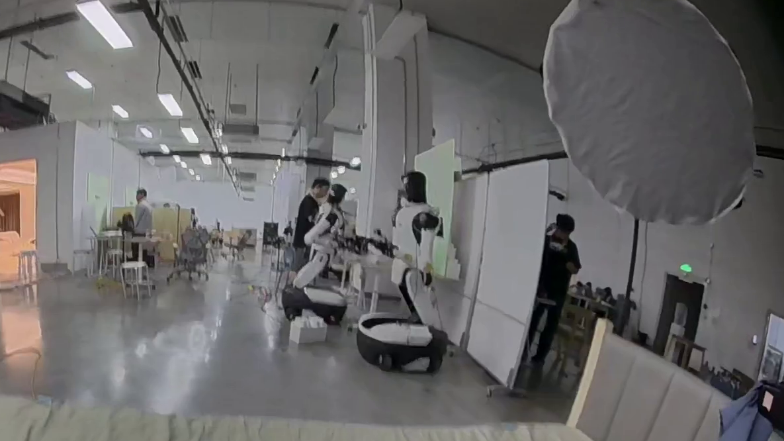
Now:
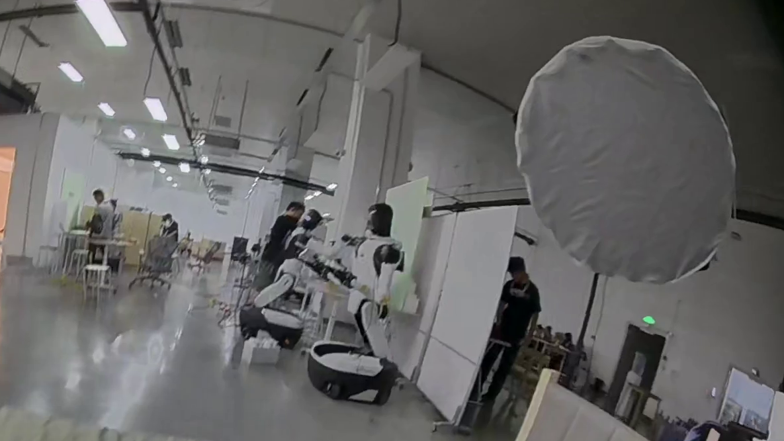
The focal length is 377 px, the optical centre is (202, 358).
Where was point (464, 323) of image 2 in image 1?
[507, 284]
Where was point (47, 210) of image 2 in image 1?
[75, 215]
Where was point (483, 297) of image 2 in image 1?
[523, 256]
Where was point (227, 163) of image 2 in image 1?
[248, 150]
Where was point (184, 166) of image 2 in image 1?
[206, 158]
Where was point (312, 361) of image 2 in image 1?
[361, 335]
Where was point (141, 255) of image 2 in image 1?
[176, 249]
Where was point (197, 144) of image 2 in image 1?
[216, 135]
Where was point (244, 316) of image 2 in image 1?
[286, 298]
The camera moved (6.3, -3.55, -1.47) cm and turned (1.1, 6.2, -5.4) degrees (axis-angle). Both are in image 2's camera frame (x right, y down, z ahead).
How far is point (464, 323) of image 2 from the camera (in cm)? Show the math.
Match in image 1: (507, 284)
Lens distortion: too large to triangulate
Depth ~ 258.7 cm
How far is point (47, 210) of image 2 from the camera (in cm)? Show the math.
Match in image 1: (75, 215)
Lens distortion: too large to triangulate
Depth ~ 607.9 cm
